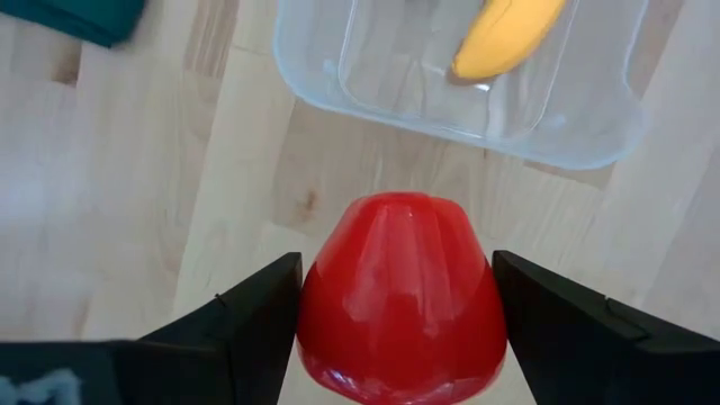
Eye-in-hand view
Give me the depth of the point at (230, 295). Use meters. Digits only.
0.075
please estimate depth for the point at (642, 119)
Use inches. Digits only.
7.9
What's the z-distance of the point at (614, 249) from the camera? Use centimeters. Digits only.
21.2
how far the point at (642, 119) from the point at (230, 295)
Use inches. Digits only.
9.1
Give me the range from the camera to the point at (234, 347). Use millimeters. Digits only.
61
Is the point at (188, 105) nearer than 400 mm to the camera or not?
yes
